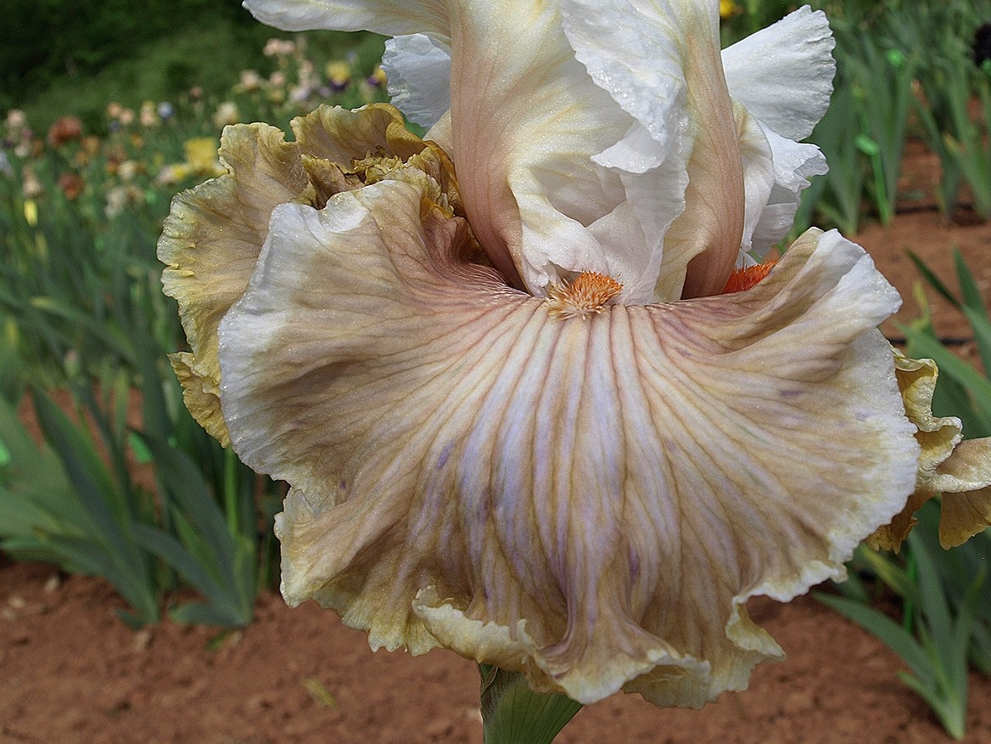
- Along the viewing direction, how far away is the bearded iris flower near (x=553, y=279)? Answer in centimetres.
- About 27.8 centimetres
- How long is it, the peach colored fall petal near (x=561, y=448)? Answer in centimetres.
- About 11.1 centimetres
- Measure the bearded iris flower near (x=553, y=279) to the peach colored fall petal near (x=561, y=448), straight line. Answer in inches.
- About 1.8 inches
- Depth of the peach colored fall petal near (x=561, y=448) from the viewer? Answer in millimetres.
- About 242 millimetres
